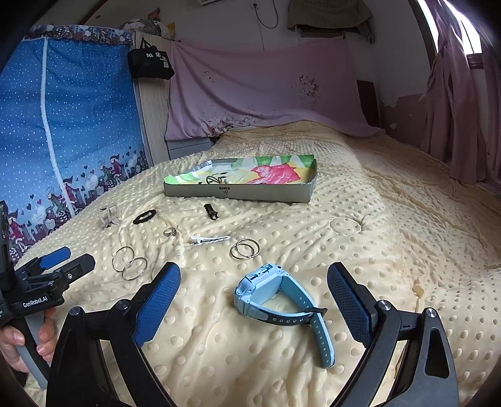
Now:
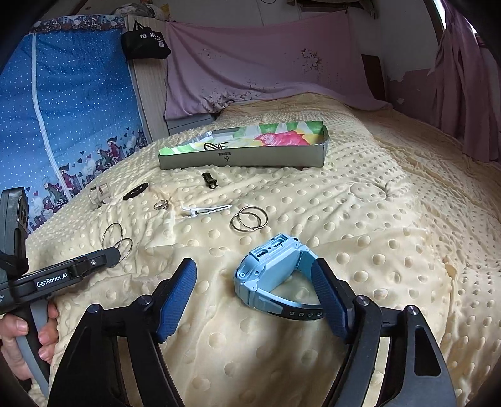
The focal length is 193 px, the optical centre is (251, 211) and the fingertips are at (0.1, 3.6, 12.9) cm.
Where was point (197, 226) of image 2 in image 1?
[203, 253]
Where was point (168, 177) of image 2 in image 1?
[174, 206]
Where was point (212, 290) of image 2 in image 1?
[217, 302]
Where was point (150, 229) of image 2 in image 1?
[163, 253]
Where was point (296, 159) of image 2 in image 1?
[286, 196]
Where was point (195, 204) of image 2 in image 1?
[199, 233]
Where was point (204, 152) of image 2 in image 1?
[206, 186]
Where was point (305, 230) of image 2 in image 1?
[288, 259]
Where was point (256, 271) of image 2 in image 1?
[250, 289]
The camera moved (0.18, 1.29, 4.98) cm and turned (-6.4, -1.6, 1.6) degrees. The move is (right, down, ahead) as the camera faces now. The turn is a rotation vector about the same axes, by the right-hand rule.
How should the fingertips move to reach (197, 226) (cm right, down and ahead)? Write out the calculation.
Match in image 1: (203, 253)
Lens distortion: small
Corrected for the turn = (203, 253) rotated by (6.4, 1.6, -1.6) degrees = (210, 232)
Shift in x = 210 - 197 = 13 px
Pixels from centre = 210 - 251 = -41 px
Depth = (focal length * move right - pixels from centre * move ahead) / shift = (193 * 0.18 - (-41) * 4.98) / 13 = (34.74 - (-204.18)) / 13 = 238.92 / 13 = 18.4 cm
Right of the camera: about -5.4 cm
Down from the camera: about 1.5 cm
From the fingertips = (right, down, depth) - fingertips = (-5.4, 1.5, 18.4) - (0.1, 3.6, 12.9) = (-5.5, -2.1, 5.5) cm
Would the fingertips close on that exact spot? no
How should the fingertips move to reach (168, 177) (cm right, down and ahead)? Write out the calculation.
Match in image 1: (174, 206)
Lens distortion: too large to triangulate
Depth by eye: about 31.0 cm
Right of the camera: about -14.5 cm
Down from the camera: about -5.8 cm
From the fingertips = (right, down, depth) - fingertips = (-14.5, -5.8, 31.0) - (0.1, 3.6, 12.9) = (-14.6, -9.4, 18.1) cm
Would the fingertips close on that exact spot? no
